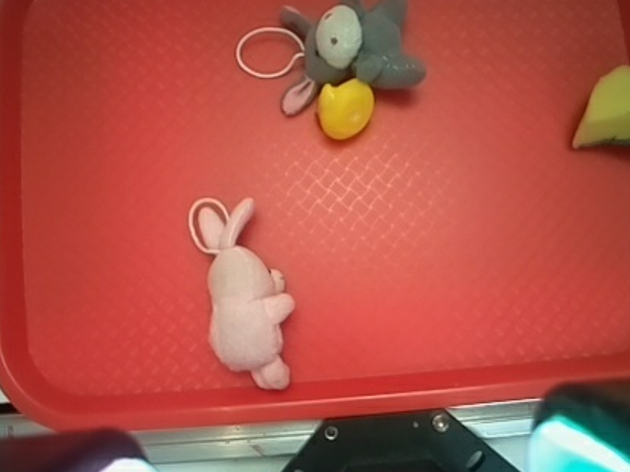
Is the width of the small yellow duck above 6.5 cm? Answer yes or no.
No.
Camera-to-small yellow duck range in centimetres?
28.1 cm.
